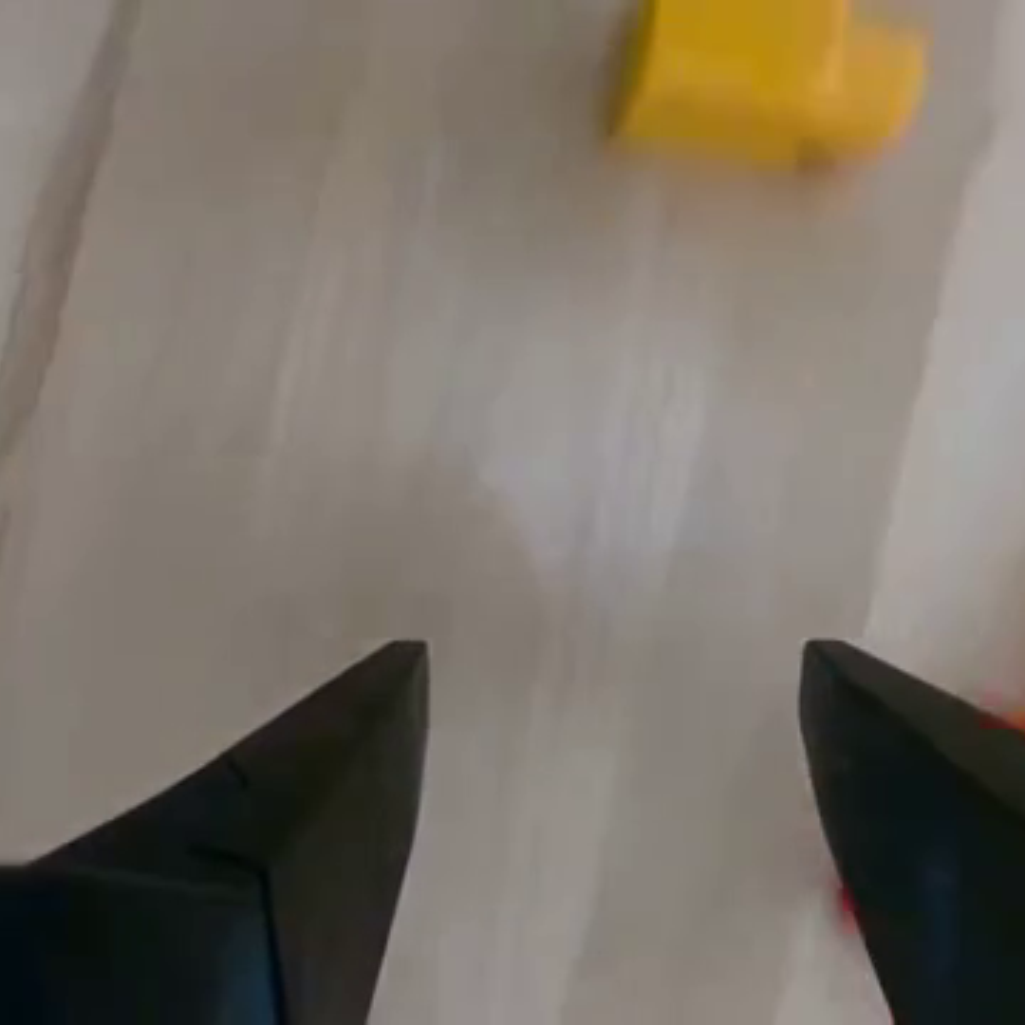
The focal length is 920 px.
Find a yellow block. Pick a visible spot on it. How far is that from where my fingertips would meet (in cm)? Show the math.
Where the fingertips would meet: pixel (619, 677), depth ~ 10.9 cm
Yellow block: pixel (767, 81), depth ~ 18.0 cm
Ahead = object depth - fingertip depth = 18.0 - 10.9 = 7.1 cm
Right of the fingertips ~ 3.6 cm
Down from the fingertips ~ -10.5 cm
Total distance = sqrt(ahead**2 + right**2 + down**2) = sqrt(7.1**2 + 3.6**2 + (-10.5)**2) = 13.2 cm
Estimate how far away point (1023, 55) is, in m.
0.215
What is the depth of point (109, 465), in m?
0.192
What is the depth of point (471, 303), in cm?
20.0
